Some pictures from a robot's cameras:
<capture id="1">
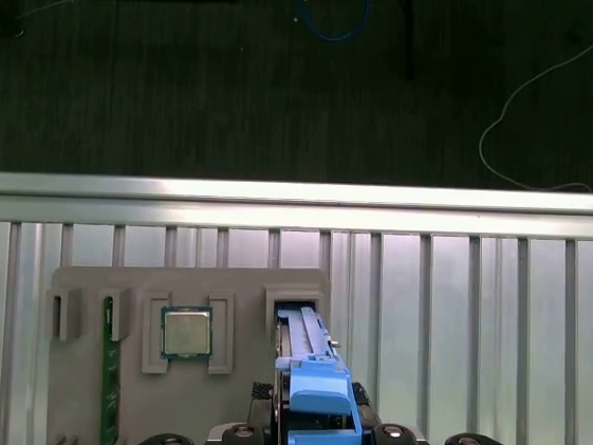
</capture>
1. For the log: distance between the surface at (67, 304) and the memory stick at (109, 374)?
0.06 meters.
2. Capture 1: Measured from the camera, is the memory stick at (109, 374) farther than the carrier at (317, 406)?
Yes.
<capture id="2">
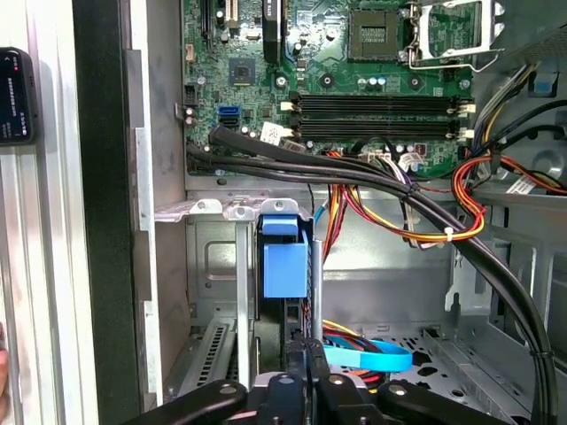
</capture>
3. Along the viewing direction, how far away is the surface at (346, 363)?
0.17 meters.
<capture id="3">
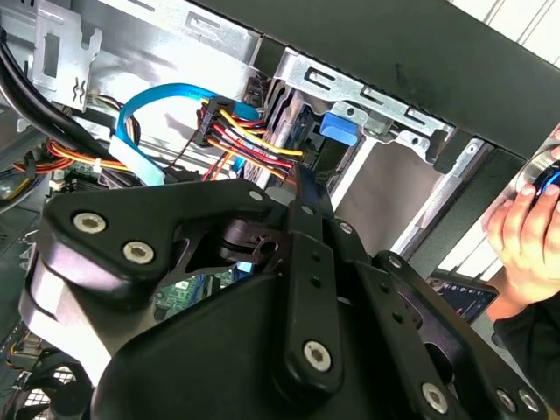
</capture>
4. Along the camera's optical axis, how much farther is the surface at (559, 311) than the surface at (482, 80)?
0.34 meters.
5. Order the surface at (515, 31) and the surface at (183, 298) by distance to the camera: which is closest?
The surface at (515, 31).
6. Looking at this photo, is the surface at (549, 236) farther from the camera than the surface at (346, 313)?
Yes.
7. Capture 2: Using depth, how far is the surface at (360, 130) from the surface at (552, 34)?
0.14 meters.
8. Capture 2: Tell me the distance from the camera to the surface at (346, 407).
0.09 meters.
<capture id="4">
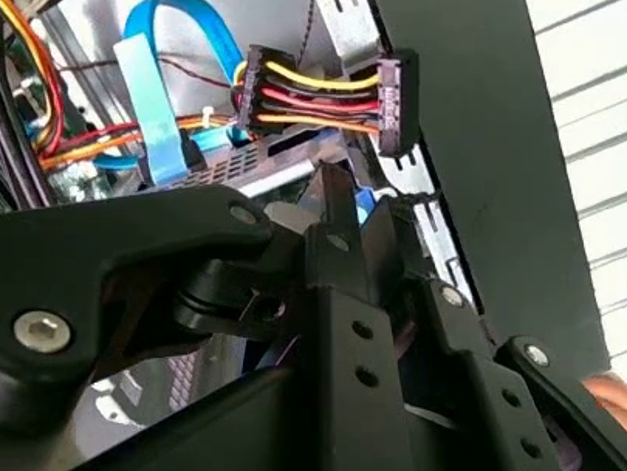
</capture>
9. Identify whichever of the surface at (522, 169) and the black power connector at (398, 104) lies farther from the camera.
The surface at (522, 169).
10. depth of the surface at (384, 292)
0.13 meters.
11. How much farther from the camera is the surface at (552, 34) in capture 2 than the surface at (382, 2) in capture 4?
0.07 meters.
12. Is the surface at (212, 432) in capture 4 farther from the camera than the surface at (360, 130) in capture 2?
No.
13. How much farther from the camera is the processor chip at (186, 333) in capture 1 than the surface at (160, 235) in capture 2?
0.05 meters.
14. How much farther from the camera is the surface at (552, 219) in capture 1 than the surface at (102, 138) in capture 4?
0.07 meters.
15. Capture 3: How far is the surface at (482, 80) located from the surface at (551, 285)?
0.38 meters.
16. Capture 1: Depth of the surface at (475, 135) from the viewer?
1.21 meters.
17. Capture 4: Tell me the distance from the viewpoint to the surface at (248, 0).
0.31 meters.
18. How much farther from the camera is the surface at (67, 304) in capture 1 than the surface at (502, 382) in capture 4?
0.19 meters.
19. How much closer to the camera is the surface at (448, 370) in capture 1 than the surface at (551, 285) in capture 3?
0.07 meters.
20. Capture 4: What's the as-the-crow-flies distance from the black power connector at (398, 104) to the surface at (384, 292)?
0.05 meters.
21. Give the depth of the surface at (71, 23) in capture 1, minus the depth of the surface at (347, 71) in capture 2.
0.83 meters.
